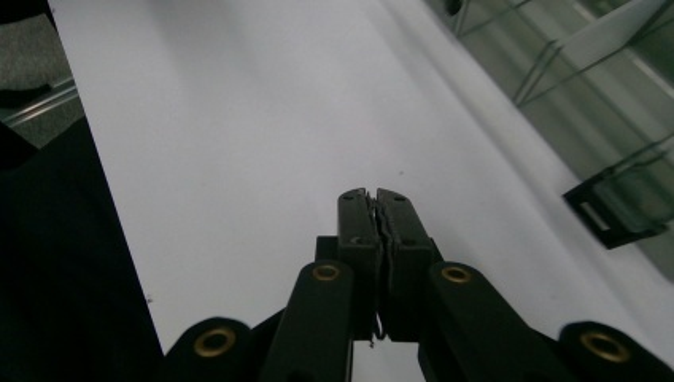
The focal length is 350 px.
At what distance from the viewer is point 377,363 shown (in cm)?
13.7

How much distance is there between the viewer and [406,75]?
6.97 inches

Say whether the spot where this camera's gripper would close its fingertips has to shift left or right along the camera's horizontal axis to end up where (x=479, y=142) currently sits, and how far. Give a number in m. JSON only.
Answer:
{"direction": "right", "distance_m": 0.058}

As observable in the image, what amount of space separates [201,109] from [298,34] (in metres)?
0.068

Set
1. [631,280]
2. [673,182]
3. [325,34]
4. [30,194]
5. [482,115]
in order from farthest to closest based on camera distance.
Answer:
[30,194], [325,34], [482,115], [631,280], [673,182]

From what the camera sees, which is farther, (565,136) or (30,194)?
(30,194)

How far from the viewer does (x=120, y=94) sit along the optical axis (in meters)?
0.197

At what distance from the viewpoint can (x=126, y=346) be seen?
0.197 metres

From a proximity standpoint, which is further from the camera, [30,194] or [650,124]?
[30,194]

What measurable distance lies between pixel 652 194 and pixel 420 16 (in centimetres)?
13.5

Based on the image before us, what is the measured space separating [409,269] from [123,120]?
0.188 m

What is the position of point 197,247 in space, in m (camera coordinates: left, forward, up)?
(0.065, 0.162, -0.027)

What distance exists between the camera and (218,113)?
0.184 m

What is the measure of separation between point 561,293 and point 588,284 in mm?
11

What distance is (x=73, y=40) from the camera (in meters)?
0.216

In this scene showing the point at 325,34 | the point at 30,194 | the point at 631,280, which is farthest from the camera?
the point at 30,194

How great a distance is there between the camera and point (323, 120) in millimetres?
175

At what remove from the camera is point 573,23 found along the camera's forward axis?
0.173 metres

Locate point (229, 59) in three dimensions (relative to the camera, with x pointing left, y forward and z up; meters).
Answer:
(0.060, 0.195, 0.074)

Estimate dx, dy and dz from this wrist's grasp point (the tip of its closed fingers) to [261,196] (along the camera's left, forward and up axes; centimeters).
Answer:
(4.5, 5.4, 0.4)

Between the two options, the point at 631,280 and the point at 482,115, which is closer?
the point at 631,280

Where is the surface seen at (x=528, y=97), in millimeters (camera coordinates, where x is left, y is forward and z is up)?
(-84, 151, 41)

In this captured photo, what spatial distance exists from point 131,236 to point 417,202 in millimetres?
139

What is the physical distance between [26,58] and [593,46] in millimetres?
1219

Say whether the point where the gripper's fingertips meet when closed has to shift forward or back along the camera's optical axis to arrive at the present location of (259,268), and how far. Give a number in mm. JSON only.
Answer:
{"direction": "forward", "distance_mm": 43}

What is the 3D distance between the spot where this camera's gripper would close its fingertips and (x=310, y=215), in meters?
0.052

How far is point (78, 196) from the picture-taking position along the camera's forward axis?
0.230 m
